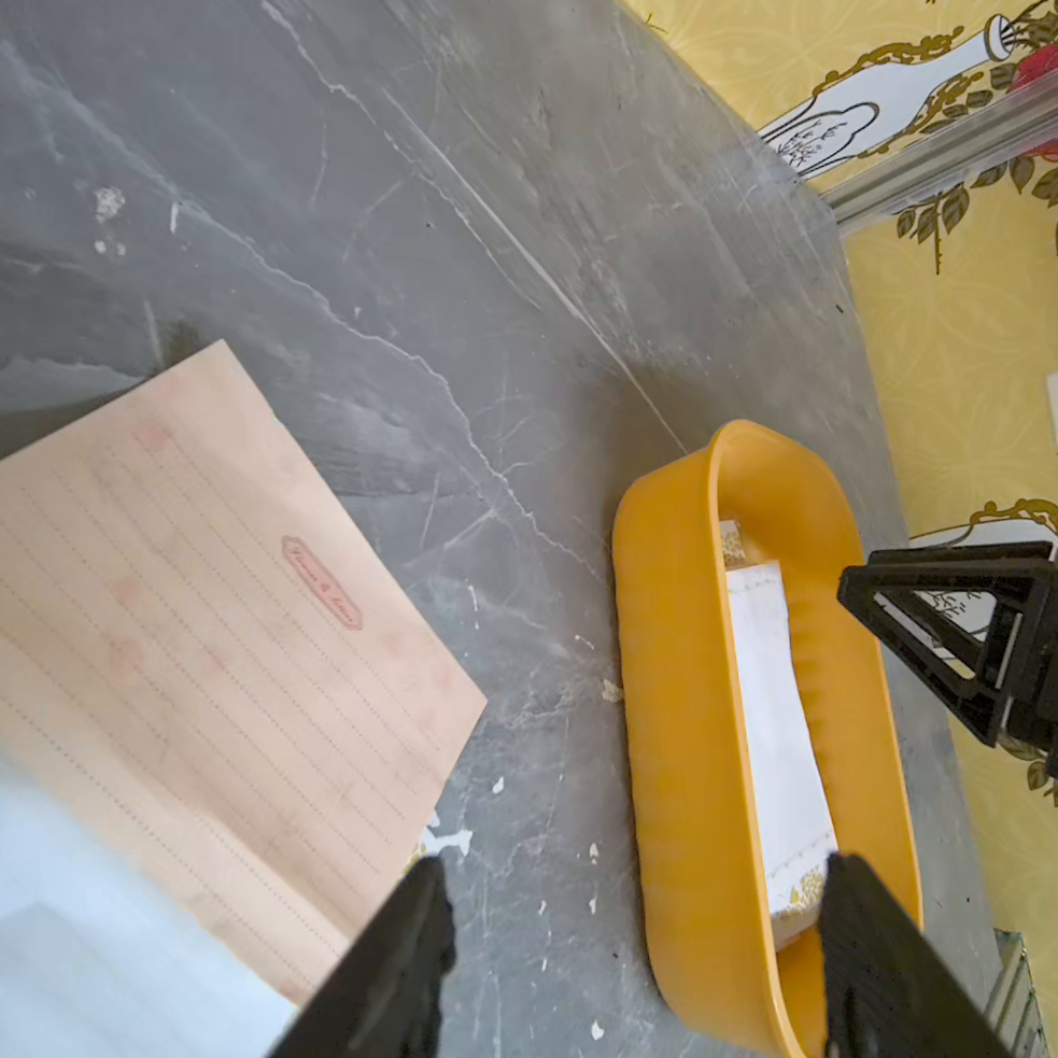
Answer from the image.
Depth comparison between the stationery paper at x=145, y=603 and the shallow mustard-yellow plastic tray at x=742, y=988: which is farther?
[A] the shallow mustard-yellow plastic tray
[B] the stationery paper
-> A
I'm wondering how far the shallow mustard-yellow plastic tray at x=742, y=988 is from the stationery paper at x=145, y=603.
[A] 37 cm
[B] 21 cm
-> B
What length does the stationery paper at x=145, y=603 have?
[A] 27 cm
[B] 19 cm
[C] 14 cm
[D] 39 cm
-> C
